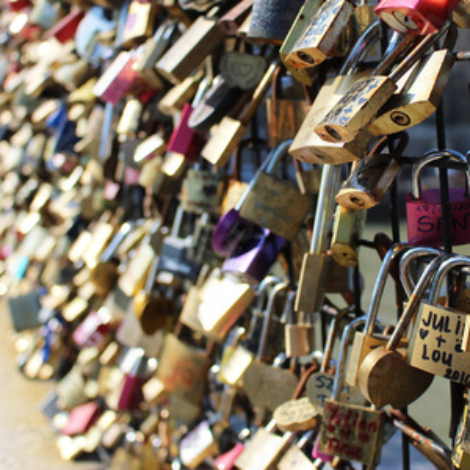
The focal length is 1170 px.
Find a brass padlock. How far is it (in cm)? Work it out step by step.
Location: (392, 362)
Endpoints: (381, 406), (436, 257)
Span in pixels = sqrt((436 - 381)^2 + (406 - 257)^2) = 159 px
Actual span: about 8.1 cm
Depth = focal length * actual span / span in pixels = 1170 * 8.1 / 159 = 59.6 cm
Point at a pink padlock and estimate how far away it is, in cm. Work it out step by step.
Location: (433, 209)
Endpoints: (433, 151), (442, 243)
Span in pixels = sqrt((442 - 433)^2 + (243 - 151)^2) = 92 px
Actual span: about 5.0 cm
Depth = focal length * actual span / span in pixels = 1170 * 5.0 / 92 = 63.6 cm
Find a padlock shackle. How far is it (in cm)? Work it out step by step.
Location: (381, 285)
Endpoints: (364, 334), (395, 243)
Span in pixels = sqrt((395 - 364)^2 + (334 - 243)^2) = 96 px
Actual span: about 5.2 cm
Depth = focal length * actual span / span in pixels = 1170 * 5.2 / 96 = 63.4 cm
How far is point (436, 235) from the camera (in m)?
0.634
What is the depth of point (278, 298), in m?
0.799
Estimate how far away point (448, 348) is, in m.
0.571
